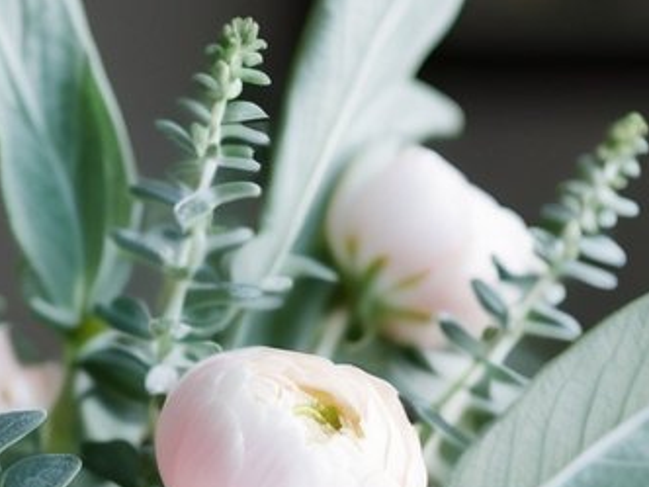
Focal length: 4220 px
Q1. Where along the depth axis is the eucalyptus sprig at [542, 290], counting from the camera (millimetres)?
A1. 930 mm

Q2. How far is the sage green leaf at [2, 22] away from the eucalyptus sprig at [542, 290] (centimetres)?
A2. 13.5 cm

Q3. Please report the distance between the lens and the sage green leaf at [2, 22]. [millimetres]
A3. 946 mm

